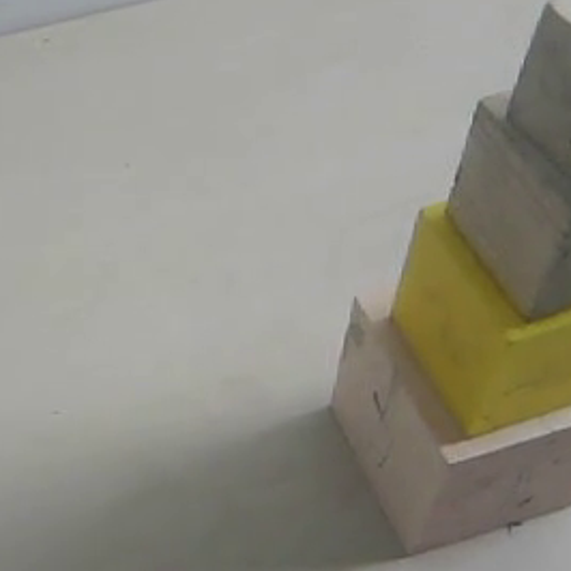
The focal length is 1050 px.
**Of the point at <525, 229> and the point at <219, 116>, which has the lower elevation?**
point at <219, 116>

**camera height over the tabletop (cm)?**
40.2

